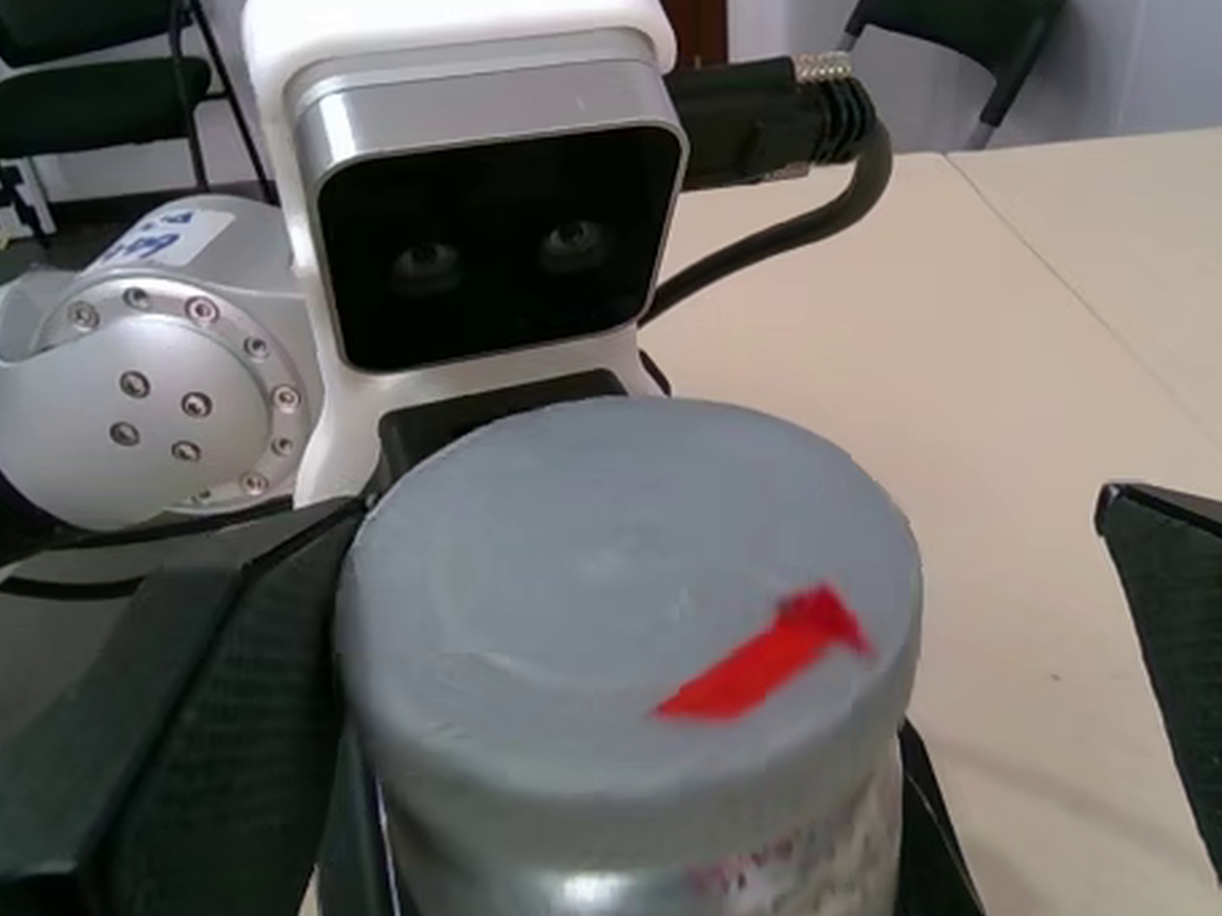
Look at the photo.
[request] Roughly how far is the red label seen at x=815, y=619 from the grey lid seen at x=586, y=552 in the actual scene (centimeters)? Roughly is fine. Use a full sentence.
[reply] Going straight from the red label seen at x=815, y=619 to the grey lid seen at x=586, y=552 covers 2 cm.
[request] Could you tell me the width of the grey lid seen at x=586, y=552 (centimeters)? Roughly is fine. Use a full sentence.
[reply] The true width of the grey lid seen at x=586, y=552 is 4 cm.
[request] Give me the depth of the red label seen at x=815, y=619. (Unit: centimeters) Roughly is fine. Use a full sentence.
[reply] The red label seen at x=815, y=619 appears at a camera distance of 8 cm.
